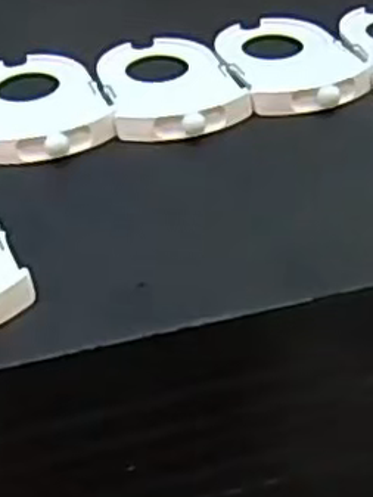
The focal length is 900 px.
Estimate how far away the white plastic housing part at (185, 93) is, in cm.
40.3
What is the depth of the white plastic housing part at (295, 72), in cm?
41.6
